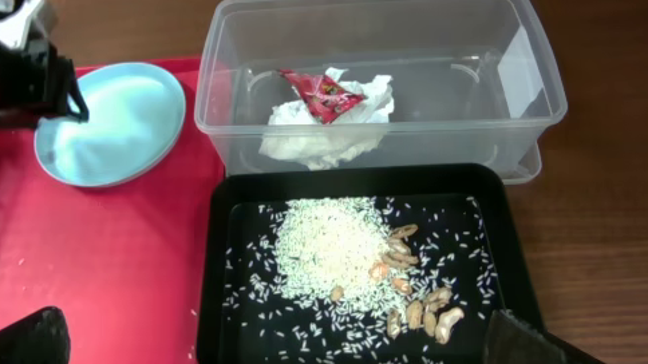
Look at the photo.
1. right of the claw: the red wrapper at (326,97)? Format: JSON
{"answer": true}
